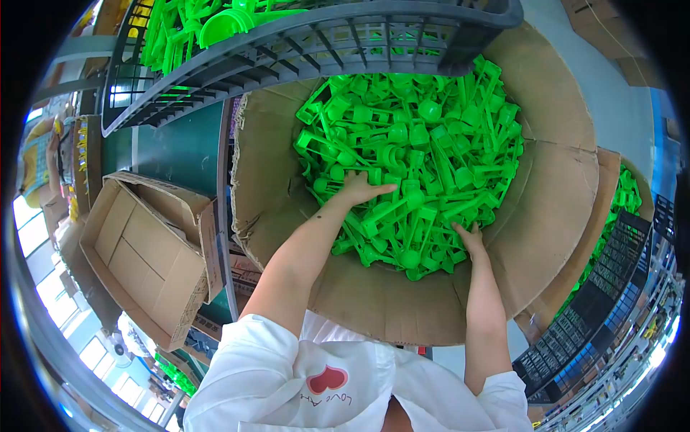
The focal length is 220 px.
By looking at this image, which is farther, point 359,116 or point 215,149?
point 359,116

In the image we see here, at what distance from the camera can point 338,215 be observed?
16.13 inches

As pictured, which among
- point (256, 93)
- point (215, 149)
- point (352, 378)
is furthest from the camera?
point (215, 149)

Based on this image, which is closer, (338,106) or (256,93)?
(256,93)

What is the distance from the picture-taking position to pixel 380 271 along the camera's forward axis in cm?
59.2

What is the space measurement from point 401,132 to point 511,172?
13.92 inches

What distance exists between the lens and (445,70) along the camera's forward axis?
19.4cm

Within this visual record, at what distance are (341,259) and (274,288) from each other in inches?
12.39

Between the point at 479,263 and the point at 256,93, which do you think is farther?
the point at 479,263

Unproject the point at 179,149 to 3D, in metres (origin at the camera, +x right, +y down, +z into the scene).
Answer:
(-0.346, -0.155, 0.335)

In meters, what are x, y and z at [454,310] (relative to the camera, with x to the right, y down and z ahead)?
(0.264, 0.215, 0.487)

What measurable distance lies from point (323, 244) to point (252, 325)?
0.634 ft

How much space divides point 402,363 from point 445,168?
0.439m

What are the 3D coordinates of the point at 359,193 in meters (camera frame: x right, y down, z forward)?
(0.019, -0.064, 0.446)

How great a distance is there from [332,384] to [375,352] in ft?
0.299

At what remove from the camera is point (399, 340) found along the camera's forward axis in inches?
16.02

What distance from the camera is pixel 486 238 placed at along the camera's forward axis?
0.580 m

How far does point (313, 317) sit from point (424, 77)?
62.0 cm

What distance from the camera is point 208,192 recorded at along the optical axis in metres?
0.354

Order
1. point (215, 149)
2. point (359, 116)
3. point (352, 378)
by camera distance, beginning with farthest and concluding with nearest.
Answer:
point (359, 116)
point (215, 149)
point (352, 378)

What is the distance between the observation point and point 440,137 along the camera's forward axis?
50.1cm

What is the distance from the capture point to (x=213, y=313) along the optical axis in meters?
0.483

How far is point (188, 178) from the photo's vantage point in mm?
354
